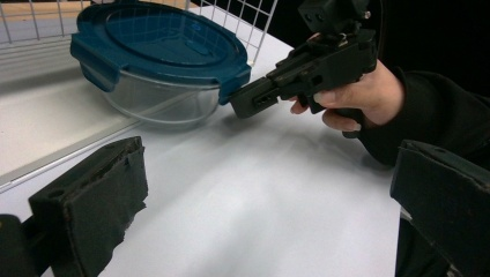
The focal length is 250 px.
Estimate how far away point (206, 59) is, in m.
0.230
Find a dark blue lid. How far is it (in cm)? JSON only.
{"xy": [126, 42], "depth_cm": 21.4}
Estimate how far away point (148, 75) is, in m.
0.184
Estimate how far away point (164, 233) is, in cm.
18.2
